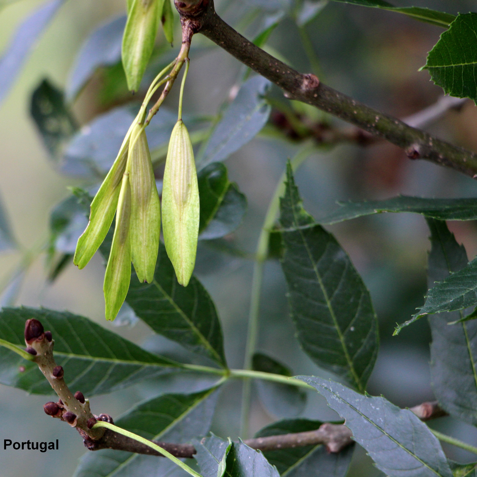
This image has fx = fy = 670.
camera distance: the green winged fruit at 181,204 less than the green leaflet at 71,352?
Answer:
yes
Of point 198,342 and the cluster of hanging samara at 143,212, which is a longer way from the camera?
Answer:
point 198,342
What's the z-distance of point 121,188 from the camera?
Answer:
13.7 cm
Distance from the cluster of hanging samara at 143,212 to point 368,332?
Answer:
7.7 cm
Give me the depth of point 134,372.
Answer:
18.7 cm
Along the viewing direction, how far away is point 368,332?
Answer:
17.8 cm
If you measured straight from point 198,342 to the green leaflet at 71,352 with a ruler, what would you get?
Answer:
3.7 cm
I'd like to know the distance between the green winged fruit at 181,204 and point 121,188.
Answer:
1.3 cm
